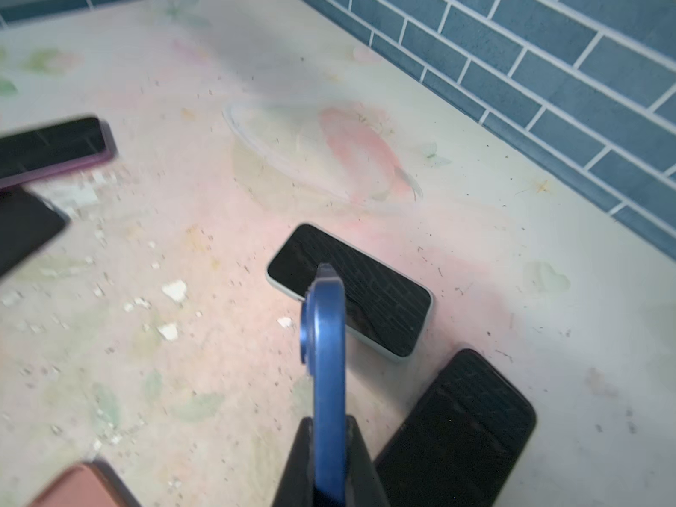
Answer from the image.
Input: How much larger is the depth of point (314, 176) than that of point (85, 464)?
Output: Something like 16.9 centimeters.
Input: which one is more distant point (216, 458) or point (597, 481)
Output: Point (597, 481) is the more distant one.
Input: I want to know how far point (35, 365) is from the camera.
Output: That's 20.2 centimeters.
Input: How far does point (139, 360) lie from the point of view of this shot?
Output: Close to 21.6 centimeters.
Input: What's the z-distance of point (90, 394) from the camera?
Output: Depth: 19.9 centimeters.
